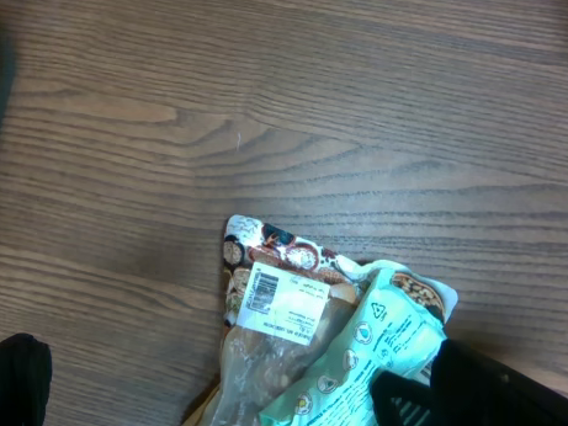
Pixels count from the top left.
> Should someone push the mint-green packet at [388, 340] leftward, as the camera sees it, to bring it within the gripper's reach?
yes
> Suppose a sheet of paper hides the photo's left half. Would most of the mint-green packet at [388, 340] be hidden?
no
